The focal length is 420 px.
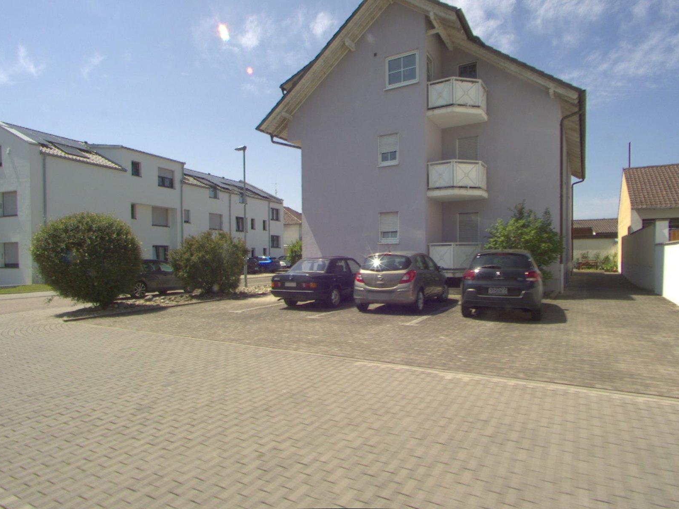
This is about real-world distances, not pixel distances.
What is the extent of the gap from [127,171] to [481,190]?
24.4m

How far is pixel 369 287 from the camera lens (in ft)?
33.3

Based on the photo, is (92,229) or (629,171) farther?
(629,171)

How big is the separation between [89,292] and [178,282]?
6.08 m

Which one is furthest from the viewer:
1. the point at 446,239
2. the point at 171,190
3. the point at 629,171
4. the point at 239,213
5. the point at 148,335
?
the point at 239,213

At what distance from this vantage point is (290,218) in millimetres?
60678

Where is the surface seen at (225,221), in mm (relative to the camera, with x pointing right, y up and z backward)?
(-10436, 2922, -38537)

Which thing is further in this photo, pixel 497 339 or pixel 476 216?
pixel 476 216

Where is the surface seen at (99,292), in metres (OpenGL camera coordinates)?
(-6.55, -1.01, -11.44)

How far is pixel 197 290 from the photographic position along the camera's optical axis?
14863 mm

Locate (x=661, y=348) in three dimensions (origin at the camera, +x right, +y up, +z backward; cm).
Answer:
(495, -138, -633)

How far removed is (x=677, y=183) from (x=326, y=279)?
2351cm

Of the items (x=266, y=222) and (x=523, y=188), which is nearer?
(x=523, y=188)

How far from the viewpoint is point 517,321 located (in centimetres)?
891

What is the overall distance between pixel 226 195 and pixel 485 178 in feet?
91.7

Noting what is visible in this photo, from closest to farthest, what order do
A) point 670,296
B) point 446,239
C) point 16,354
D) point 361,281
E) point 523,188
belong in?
point 16,354 < point 361,281 < point 670,296 < point 523,188 < point 446,239

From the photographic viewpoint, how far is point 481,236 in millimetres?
16093

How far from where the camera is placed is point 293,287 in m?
11.0

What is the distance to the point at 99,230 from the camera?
11.3 metres

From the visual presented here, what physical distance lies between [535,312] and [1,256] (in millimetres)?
29219

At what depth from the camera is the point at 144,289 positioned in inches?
628

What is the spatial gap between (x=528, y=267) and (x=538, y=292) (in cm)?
53

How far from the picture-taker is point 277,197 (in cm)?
4740
